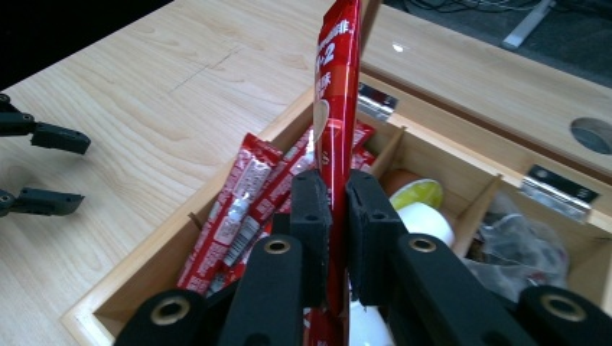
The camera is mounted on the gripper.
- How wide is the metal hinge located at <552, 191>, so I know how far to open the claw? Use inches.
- approximately 0.8 in
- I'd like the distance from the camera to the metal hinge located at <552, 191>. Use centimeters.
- approximately 19.6 cm
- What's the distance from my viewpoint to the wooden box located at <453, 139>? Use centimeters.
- approximately 21.7 cm
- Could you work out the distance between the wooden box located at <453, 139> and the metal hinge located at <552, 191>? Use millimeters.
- approximately 66 mm
